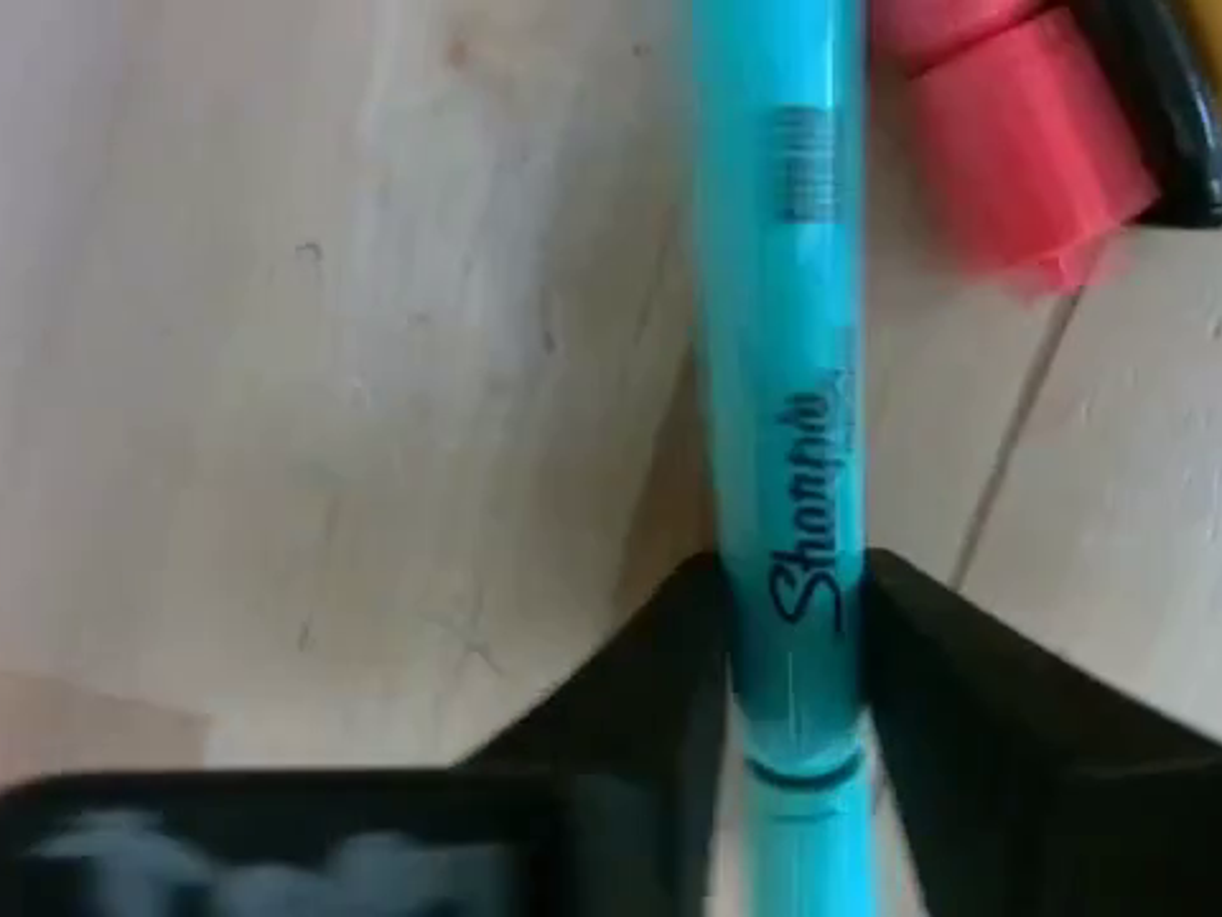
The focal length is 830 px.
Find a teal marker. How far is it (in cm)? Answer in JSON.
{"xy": [775, 47], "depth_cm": 7.5}
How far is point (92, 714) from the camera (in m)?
0.096
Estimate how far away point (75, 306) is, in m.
0.087
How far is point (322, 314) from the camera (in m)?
0.091
